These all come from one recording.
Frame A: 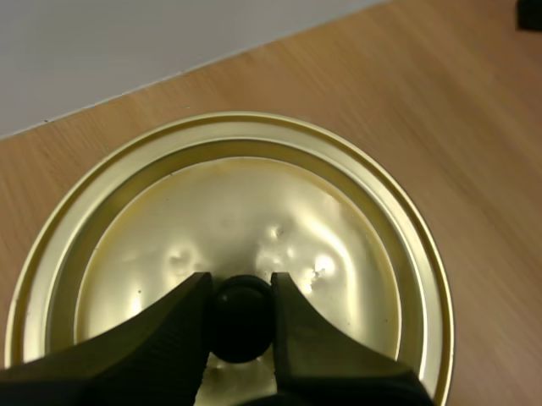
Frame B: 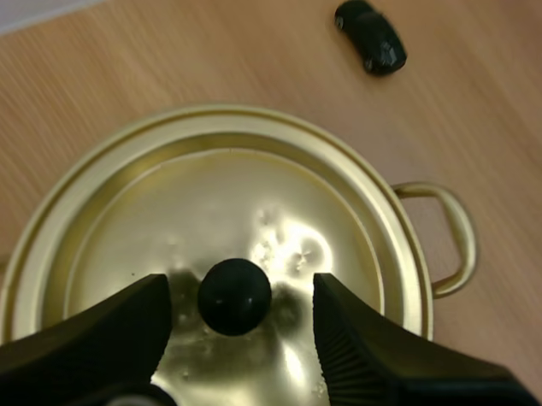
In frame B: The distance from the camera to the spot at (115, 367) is 0.09 m.
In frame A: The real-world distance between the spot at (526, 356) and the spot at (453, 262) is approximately 0.10 m.
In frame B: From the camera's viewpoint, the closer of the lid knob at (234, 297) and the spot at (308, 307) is the lid knob at (234, 297).
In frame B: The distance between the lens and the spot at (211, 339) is 0.13 m.
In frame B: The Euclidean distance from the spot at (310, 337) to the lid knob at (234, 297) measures 0.04 m.
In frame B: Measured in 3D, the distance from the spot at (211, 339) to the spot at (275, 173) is 0.08 m.
